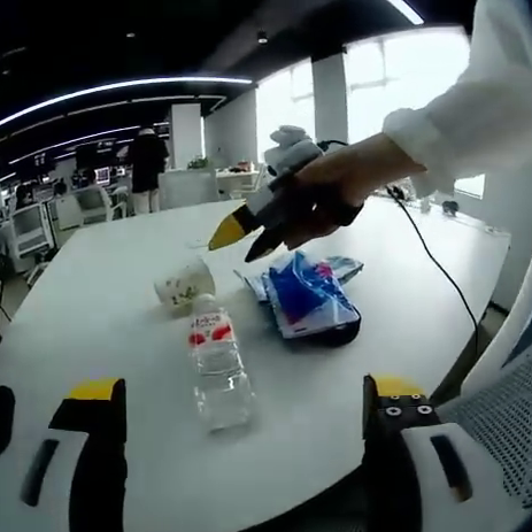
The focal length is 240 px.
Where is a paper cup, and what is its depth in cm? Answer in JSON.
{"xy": [183, 284], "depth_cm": 34.5}
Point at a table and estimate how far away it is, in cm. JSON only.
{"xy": [99, 287], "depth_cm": 43.8}
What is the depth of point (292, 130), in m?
0.278
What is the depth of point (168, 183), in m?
1.683
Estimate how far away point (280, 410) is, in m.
0.206
